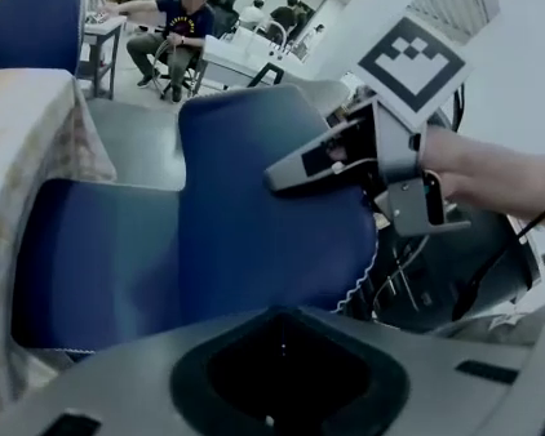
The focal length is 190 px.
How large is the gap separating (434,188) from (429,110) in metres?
0.067

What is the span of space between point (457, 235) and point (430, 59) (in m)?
0.846

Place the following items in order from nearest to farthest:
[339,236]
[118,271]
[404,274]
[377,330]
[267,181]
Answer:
[377,330] < [339,236] < [267,181] < [118,271] < [404,274]

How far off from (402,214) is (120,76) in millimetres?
2587

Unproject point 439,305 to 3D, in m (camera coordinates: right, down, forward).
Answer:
(0.697, 0.377, 0.620)

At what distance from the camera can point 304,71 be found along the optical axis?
1.171 metres

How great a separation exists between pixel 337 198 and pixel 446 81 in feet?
0.386

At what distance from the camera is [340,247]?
0.533 ft

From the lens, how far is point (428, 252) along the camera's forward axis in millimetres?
687

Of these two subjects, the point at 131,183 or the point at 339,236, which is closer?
the point at 339,236

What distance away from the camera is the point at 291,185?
0.566 ft

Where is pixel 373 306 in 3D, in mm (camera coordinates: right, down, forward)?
(508, 455, 867)

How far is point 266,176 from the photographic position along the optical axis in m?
0.187

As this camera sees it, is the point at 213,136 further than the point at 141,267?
No

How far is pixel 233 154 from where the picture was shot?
0.852ft

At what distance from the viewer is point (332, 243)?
0.166m

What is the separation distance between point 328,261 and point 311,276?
0.021m

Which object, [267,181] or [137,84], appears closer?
[267,181]

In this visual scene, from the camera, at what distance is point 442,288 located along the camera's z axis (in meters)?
0.619

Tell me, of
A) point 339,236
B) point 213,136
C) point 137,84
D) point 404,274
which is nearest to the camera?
point 339,236

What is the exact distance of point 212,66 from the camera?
39.20 inches

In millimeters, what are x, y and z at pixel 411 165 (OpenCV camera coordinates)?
(89, -33, 105)

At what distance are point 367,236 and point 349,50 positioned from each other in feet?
4.784
